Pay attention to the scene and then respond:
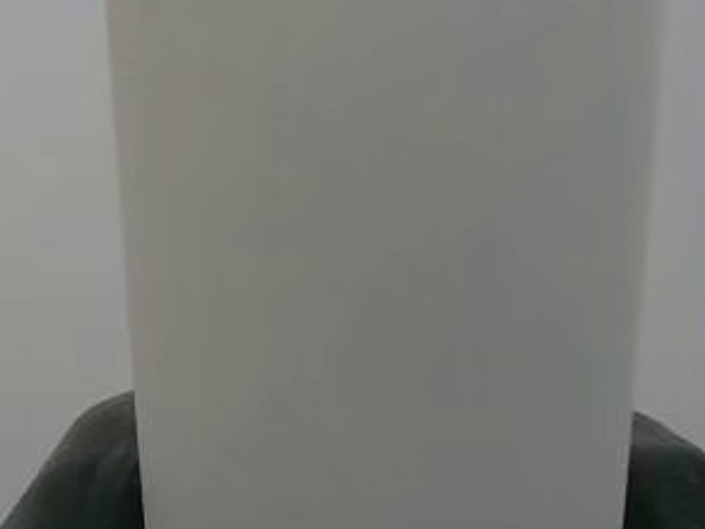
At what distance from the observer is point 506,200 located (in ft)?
0.19

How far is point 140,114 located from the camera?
5.9cm

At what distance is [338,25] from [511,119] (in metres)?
0.01

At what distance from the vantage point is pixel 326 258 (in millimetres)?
56

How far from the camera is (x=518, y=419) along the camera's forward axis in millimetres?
58

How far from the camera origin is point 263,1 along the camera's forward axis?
5.6 cm

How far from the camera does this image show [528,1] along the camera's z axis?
0.06 meters

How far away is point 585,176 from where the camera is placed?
0.06 m

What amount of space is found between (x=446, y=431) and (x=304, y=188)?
1.6 centimetres

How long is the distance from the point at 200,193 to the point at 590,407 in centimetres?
2.6

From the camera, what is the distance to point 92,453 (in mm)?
69

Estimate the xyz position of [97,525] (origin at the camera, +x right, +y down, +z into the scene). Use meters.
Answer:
(-0.017, 0.017, 0.062)

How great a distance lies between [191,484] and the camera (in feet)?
0.20

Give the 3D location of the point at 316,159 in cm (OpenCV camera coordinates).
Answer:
(-0.2, -0.6, 5.6)

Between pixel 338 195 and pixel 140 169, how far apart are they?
0.49 inches

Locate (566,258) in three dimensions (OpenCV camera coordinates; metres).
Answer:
(0.012, 0.000, 0.058)
